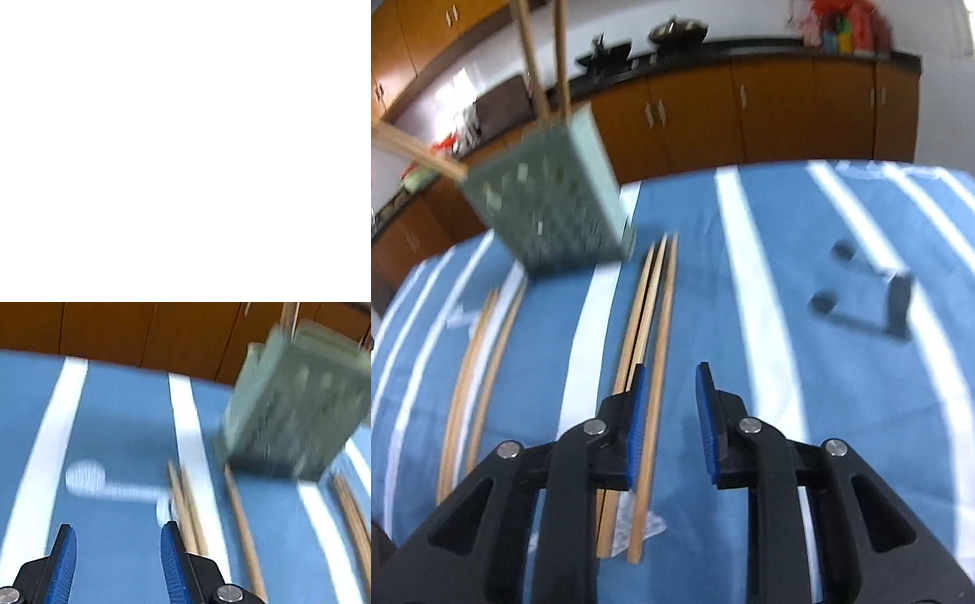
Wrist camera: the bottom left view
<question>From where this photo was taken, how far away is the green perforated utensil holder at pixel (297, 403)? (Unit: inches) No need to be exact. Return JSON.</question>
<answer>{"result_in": 10}</answer>
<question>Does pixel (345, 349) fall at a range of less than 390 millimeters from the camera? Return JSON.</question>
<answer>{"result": true}</answer>
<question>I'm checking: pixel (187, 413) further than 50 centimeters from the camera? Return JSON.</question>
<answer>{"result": false}</answer>
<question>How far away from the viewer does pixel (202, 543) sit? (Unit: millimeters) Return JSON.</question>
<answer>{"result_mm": 237}</answer>
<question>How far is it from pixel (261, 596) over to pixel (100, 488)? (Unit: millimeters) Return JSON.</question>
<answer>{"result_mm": 147}</answer>
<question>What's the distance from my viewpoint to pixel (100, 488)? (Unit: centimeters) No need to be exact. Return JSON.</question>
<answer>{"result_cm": 25}</answer>
